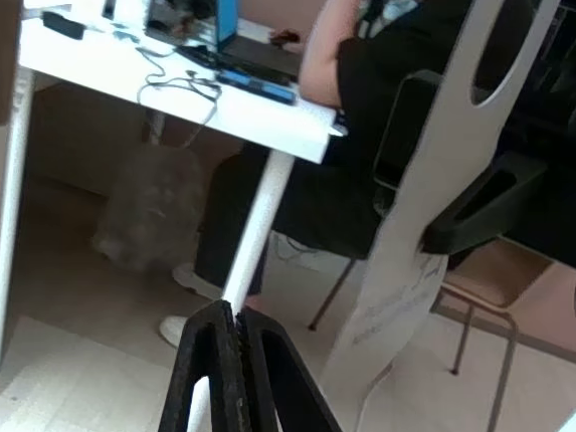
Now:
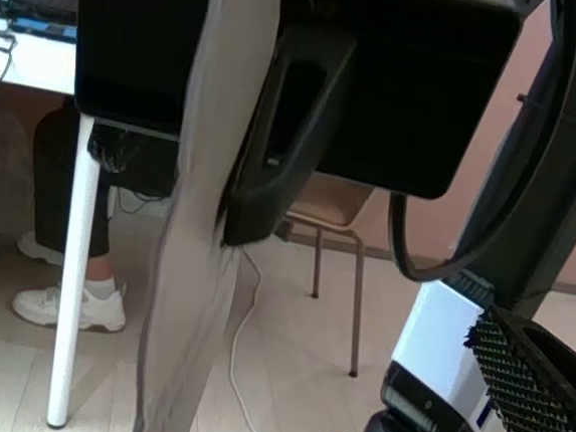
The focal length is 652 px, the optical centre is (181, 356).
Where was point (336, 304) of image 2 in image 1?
[476, 385]
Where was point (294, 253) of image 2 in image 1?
[439, 327]
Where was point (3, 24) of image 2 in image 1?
[210, 74]
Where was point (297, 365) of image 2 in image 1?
out of view
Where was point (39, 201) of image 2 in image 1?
[206, 235]
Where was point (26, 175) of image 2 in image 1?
[194, 209]
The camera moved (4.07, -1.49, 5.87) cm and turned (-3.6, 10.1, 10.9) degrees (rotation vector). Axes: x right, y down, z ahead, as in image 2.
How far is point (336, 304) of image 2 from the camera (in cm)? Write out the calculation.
In image 1: (476, 385)
Lens distortion: small
Corrected for the turn = (476, 385) rotated by (3.6, -10.1, -10.9) degrees = (344, 301)
Parallax in x = 344 − 336 = 8 px, too small to triangulate
Depth by eye ≈ 207.3 cm
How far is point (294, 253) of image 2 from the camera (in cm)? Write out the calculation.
In image 1: (439, 327)
Lens distortion: small
Corrected for the turn = (439, 327) rotated by (3.6, -10.1, -10.9) degrees = (302, 253)
Parallax in x = 302 − 294 = 8 px, too small to triangulate
Depth by eye ≈ 228.2 cm
